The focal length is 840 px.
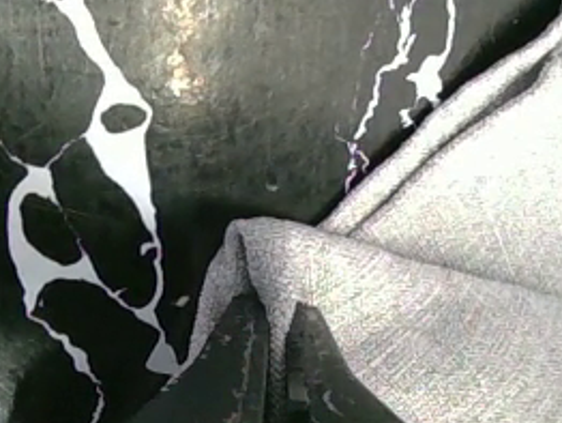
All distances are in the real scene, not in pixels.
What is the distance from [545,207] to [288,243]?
0.275 feet

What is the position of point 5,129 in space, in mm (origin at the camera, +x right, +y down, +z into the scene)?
(-37, -11, 113)

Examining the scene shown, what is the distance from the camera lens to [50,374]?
0.443 feet

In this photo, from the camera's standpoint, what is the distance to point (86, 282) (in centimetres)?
13.2

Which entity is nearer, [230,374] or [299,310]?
[230,374]

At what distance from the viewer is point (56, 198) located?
0.122 metres

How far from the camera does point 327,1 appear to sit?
138 millimetres

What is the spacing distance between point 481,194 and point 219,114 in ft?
0.240

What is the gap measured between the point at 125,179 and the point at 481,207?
8.8cm

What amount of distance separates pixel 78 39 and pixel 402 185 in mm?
77

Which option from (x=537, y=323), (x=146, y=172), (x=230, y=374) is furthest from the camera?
(x=537, y=323)

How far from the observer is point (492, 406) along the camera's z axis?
0.183 m

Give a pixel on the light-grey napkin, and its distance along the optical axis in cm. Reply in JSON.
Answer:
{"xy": [528, 245], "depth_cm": 20.1}

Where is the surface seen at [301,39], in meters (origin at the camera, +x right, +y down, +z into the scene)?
(0.003, -0.028, 0.138)

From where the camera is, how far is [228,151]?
0.456 feet

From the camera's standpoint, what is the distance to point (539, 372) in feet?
0.635

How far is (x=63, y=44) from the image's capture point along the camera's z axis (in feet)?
0.370

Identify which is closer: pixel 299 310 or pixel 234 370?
pixel 234 370
